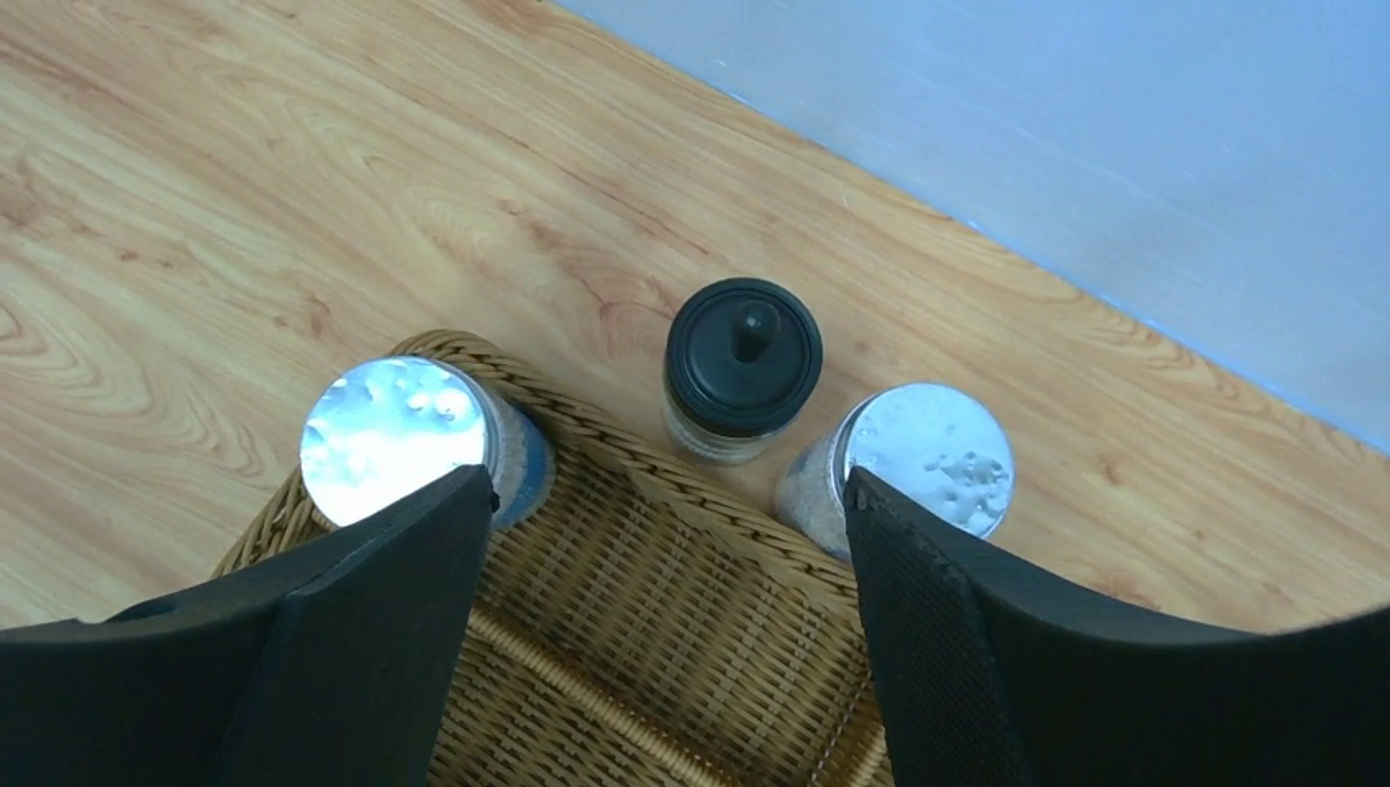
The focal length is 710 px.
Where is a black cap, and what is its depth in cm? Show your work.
Pixel: (744, 351)
Endpoints: (666, 358), (822, 358)
Size in pixels = 822 − 666 = 156 px
Real size ≈ 6.1 cm
Depth = focal length × real size / size in pixels = 710 × 6.1 / 156 = 27.8 cm
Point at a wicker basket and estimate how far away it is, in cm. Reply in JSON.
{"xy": [663, 664], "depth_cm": 34.8}
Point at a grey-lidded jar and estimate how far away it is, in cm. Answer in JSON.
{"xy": [407, 422], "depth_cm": 21.3}
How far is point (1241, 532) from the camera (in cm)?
37.6
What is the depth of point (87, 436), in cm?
36.7
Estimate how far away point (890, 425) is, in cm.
23.0
